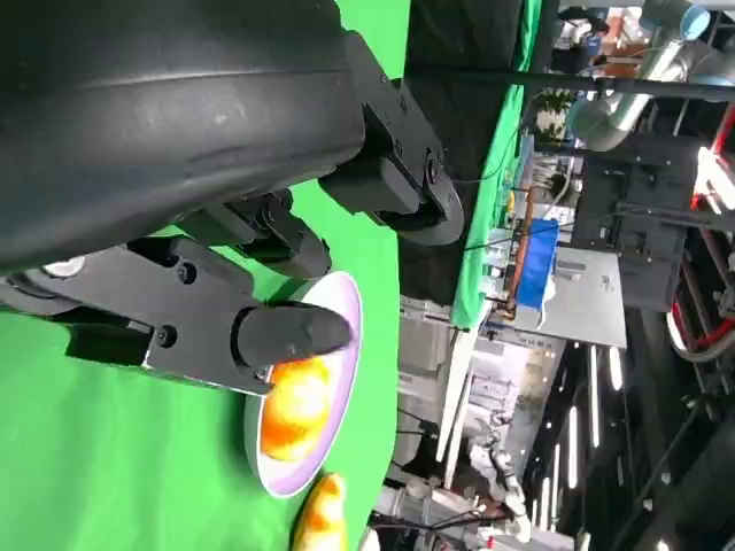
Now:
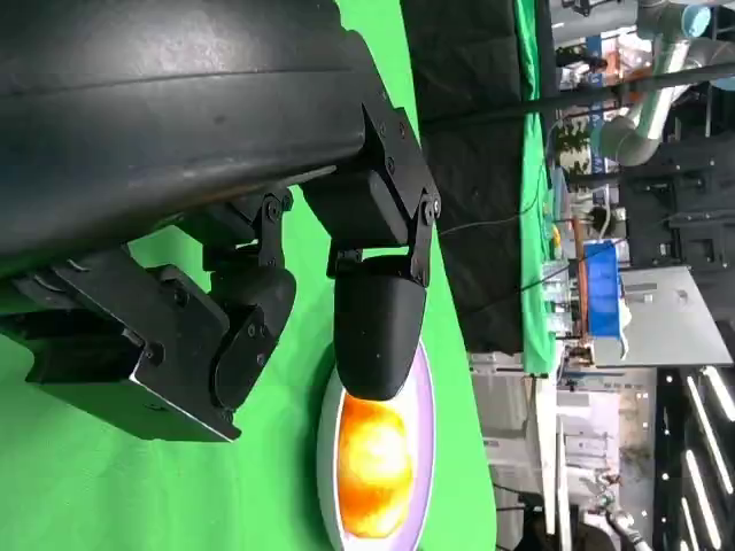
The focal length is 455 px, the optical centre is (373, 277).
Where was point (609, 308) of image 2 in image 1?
[538, 282]
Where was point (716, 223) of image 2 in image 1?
[654, 219]
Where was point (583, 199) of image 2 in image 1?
[548, 163]
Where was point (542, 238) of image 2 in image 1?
[496, 204]
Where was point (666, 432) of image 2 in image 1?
[560, 389]
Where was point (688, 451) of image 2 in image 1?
[573, 408]
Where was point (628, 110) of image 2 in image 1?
[611, 93]
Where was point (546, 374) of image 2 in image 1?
[467, 329]
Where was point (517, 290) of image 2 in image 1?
[461, 250]
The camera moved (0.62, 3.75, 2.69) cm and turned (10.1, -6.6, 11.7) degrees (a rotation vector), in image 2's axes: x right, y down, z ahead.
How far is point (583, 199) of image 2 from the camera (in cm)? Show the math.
Same point in image 1: (548, 163)
Lens distortion: small
With the camera's turn undone = (548, 163) rotated by (-10.1, 6.6, -11.7) degrees = (584, 203)
Parallax in y = 203 - 199 = 4 px, too small to triangulate
Depth by eye: about 534.8 cm
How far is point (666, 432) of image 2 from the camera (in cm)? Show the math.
Same point in image 1: (560, 389)
Lens distortion: small
With the camera's turn undone = (560, 389) rotated by (-10.1, 6.6, -11.7) degrees = (668, 436)
Parallax in y = 436 - 432 = 4 px, too small to triangulate
Depth by eye: about 456.8 cm
